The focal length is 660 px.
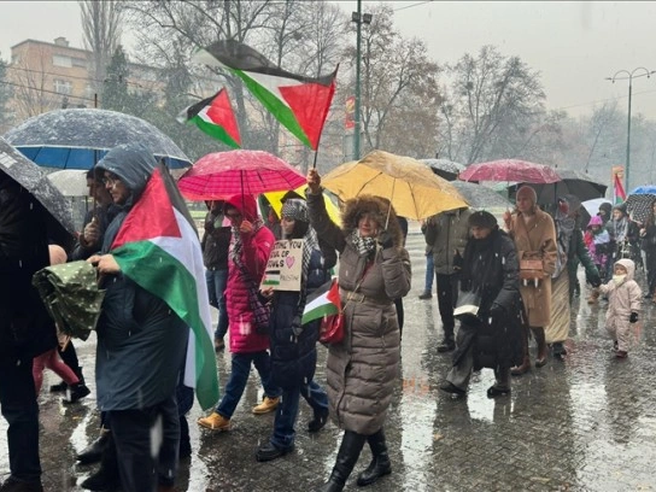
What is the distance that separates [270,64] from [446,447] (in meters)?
2.80

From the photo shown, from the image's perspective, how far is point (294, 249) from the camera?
4343mm

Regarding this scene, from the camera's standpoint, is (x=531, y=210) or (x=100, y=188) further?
(x=531, y=210)

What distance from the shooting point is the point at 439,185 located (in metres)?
4.29

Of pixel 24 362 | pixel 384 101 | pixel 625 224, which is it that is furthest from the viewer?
pixel 384 101

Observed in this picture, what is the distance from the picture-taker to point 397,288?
12.3 feet

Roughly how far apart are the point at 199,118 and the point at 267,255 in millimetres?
1158

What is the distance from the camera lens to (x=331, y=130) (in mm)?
38066

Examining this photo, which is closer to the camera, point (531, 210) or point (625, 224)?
point (531, 210)

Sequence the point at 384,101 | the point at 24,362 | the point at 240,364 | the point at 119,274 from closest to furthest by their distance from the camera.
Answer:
the point at 119,274 < the point at 24,362 < the point at 240,364 < the point at 384,101

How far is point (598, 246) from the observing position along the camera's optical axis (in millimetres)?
12251

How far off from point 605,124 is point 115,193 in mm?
69025

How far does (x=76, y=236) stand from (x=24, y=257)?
0.27m

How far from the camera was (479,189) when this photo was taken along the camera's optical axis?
5.28 meters

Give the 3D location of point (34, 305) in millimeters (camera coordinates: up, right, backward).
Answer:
(-319, -1564, -3647)

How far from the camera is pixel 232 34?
33.4m

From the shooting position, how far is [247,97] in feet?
112

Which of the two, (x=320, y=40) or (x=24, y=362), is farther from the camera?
(x=320, y=40)

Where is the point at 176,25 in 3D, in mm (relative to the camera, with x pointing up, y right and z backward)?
(10558, -7229, -32311)

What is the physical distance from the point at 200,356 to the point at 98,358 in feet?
1.59

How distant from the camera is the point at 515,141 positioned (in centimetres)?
4667

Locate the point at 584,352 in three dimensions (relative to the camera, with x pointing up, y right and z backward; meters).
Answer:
(-1.21, 2.90, -7.33)

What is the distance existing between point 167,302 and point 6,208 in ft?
3.52
